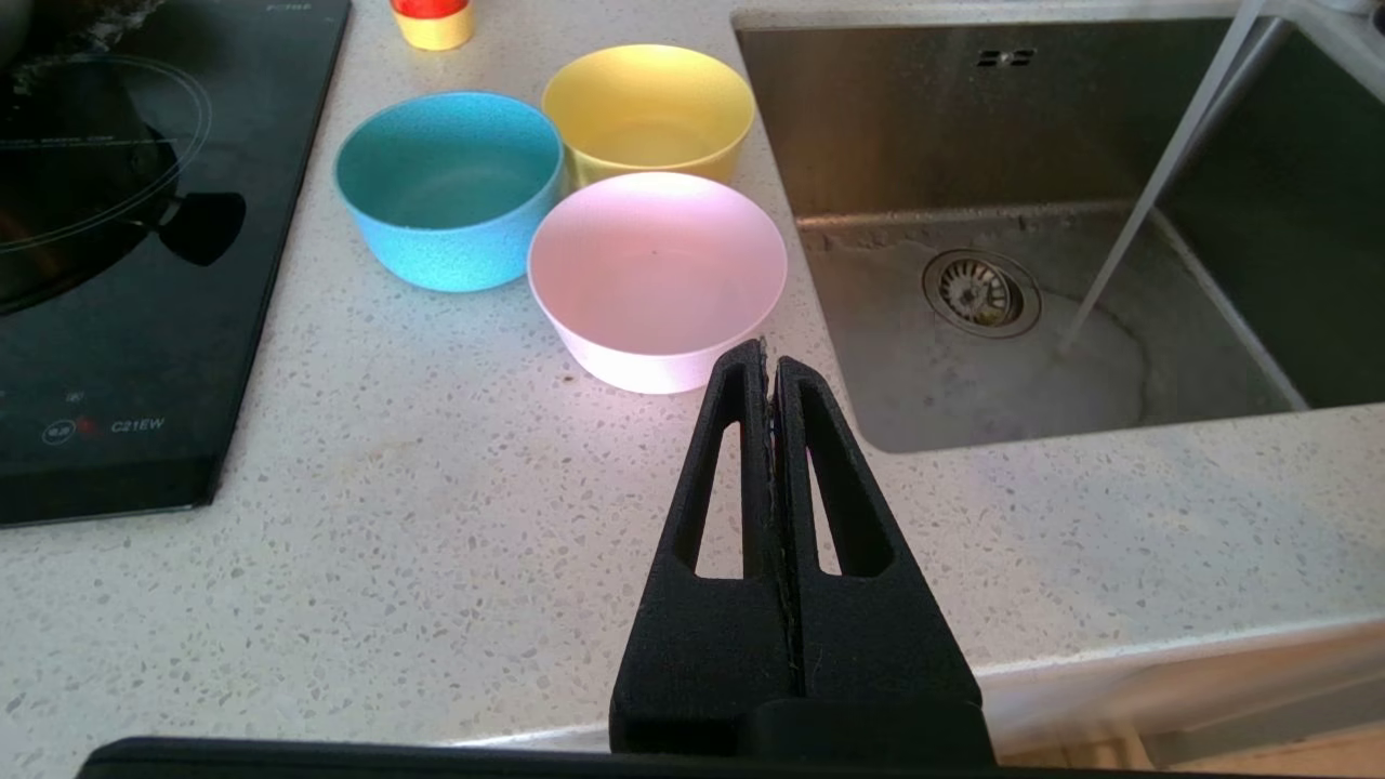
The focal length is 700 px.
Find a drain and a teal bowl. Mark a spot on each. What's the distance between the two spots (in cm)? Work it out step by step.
Drain: pixel (978, 285), depth ≈ 72.0 cm
Teal bowl: pixel (449, 163), depth ≈ 40.7 cm
Difference in the image plane ≈ 44.0 cm
Depth difference = 72.0 - 40.7 = 31.3 cm
Straight-line distance = sqrt(difference in the image plane^2 + depth difference^2) = sqrt(44.0^2 + 31.3^2) = 54.0 cm
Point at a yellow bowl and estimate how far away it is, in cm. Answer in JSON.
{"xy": [646, 104], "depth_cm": 44.9}
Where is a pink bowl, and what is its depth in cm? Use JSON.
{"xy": [656, 252], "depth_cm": 37.6}
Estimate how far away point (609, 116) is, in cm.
44.8
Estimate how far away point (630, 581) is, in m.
0.290
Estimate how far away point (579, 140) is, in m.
0.433
